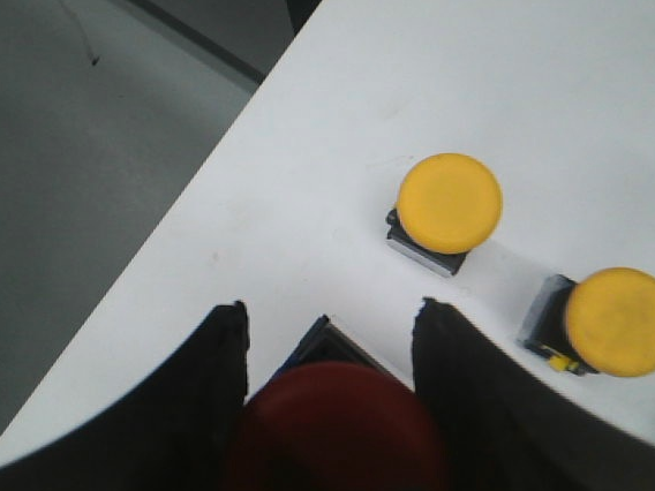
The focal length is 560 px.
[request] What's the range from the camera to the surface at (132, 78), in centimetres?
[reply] Maybe 115.7 cm.
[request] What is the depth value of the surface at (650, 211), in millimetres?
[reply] That's 277 mm.
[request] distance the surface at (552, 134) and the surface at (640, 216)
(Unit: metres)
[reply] 0.057 m or so.
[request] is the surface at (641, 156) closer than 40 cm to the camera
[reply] Yep
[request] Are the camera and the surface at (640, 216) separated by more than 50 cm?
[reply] Nope
